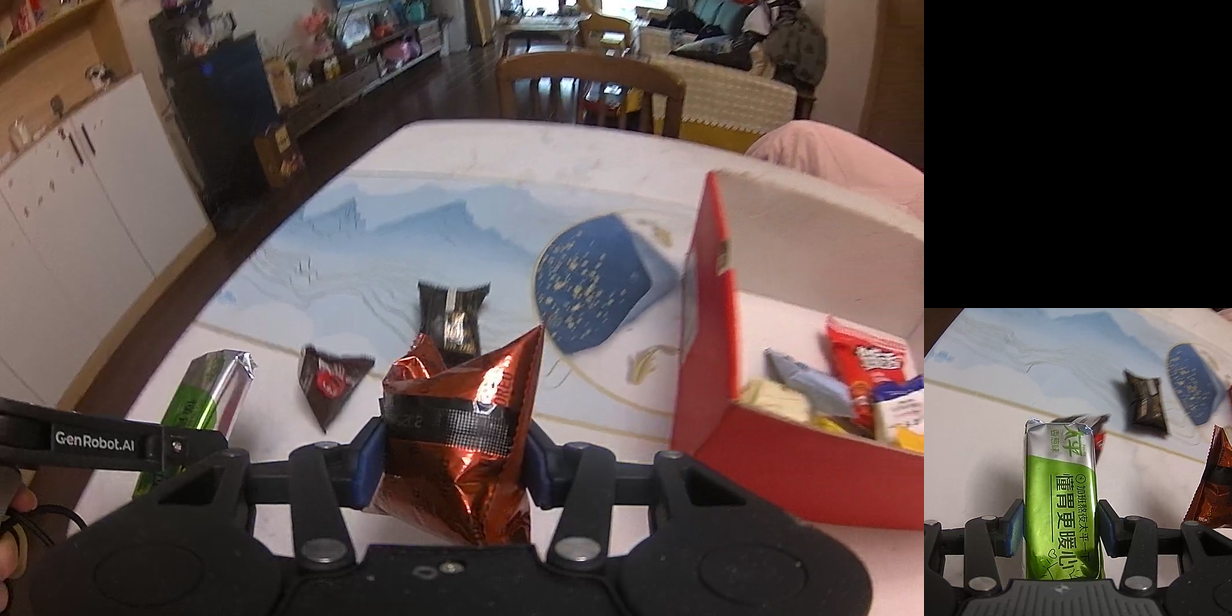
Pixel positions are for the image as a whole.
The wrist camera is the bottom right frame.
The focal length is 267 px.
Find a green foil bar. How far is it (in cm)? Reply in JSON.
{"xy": [1062, 507], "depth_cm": 14.3}
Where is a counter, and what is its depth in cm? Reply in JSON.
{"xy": [950, 432], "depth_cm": 24.4}
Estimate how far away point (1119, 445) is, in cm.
28.3
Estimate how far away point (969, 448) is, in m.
0.24
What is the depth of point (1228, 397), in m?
0.38
